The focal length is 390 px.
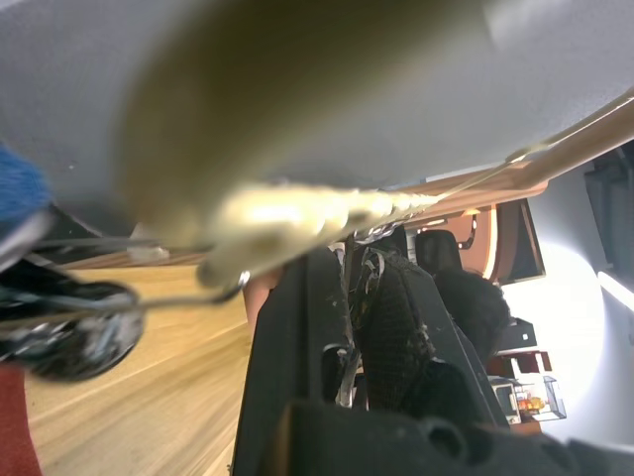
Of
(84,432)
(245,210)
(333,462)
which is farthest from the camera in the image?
(84,432)

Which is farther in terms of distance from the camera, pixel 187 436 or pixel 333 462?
pixel 187 436

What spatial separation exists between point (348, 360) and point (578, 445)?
0.034m

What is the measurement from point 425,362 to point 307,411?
0.84 inches

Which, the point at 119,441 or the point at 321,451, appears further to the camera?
the point at 119,441

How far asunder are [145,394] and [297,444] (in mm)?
364

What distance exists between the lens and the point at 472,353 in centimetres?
6.9

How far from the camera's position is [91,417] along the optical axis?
0.291m

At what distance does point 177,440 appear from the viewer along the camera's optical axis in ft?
1.219

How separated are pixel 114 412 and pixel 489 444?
344mm

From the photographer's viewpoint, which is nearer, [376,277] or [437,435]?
[437,435]

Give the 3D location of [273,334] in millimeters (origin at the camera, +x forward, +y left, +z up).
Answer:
(66, 7, -16)

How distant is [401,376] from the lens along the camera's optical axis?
0.216 ft

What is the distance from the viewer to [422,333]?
0.065 m

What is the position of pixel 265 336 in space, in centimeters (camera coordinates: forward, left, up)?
(6.6, 0.9, -1.7)

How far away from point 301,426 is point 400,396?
2.2 centimetres

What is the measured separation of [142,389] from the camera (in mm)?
353

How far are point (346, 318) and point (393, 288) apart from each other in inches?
0.58

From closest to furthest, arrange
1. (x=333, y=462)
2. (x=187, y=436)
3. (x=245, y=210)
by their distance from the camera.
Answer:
(x=333, y=462) → (x=245, y=210) → (x=187, y=436)

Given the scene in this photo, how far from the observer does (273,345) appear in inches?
2.52

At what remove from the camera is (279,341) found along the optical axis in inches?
2.53

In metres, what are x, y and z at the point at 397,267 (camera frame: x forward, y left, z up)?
(0.081, -0.017, -0.006)

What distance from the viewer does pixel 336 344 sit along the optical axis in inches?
2.46
